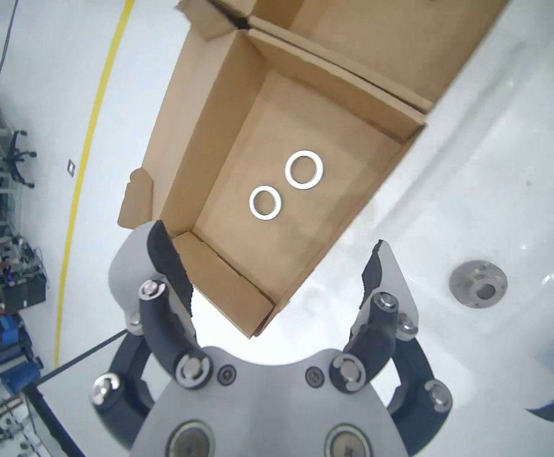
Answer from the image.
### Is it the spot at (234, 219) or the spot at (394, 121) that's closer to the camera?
spot at (394, 121)

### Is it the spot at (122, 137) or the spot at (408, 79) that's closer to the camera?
spot at (408, 79)

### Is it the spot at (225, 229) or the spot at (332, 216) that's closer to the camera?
spot at (332, 216)

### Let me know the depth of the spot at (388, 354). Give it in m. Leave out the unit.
0.068

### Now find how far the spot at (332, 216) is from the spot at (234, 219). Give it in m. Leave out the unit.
0.156

